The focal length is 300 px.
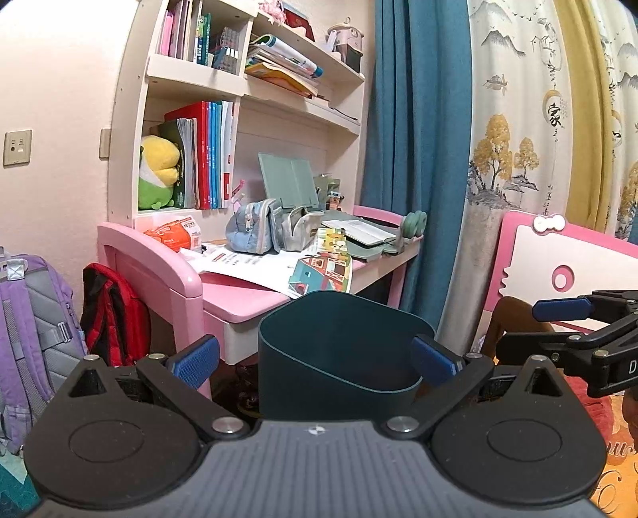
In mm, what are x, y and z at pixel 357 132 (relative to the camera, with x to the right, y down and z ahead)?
(197, -631, 1308)

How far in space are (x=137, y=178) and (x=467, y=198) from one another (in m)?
1.21

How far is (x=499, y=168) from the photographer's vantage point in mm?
999

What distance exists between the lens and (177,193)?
68.4cm

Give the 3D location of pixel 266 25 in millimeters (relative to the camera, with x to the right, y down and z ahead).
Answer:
(-155, -756, 708)

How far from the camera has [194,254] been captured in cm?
55.1

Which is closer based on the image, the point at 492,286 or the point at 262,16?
the point at 262,16

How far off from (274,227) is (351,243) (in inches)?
11.37

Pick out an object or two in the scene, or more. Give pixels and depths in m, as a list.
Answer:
- pink desk (239, 299): 0.447 m
- dark teal bin (339, 351): 0.526 m

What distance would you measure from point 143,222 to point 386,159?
110.1cm

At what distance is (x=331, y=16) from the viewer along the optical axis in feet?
3.77

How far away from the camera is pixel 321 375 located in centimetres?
29.3

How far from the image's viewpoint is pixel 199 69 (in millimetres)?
567

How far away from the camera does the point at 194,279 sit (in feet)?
1.34

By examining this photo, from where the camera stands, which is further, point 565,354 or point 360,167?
point 360,167

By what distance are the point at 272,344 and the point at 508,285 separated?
3.521ft

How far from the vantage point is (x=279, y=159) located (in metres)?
1.04

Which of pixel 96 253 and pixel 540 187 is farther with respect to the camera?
pixel 540 187
